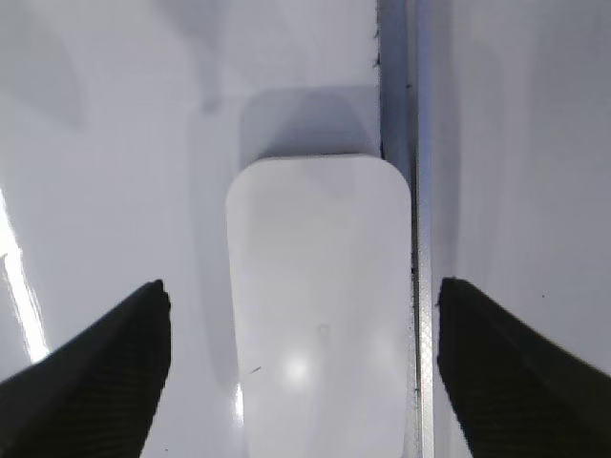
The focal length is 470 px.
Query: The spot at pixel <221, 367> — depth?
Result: 21.4 centimetres from the camera.
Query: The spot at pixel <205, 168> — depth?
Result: 18.5 centimetres from the camera.
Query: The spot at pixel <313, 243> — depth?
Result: 16.6 centimetres from the camera.
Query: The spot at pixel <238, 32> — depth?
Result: 17.0 centimetres from the camera.
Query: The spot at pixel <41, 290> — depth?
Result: 20.0 centimetres from the camera.
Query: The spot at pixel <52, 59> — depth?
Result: 17.1 centimetres from the camera.
